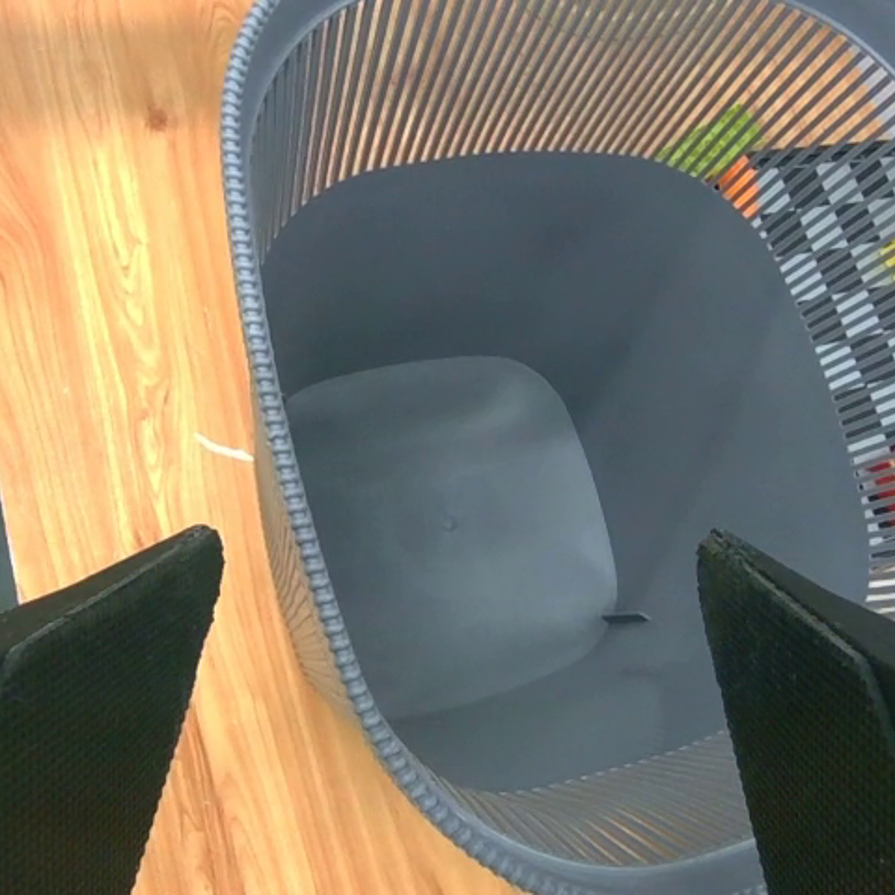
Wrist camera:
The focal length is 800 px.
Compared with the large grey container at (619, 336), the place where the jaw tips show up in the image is lower.
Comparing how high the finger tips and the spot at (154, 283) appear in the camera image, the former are lower.
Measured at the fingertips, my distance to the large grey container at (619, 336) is 12.1 in.
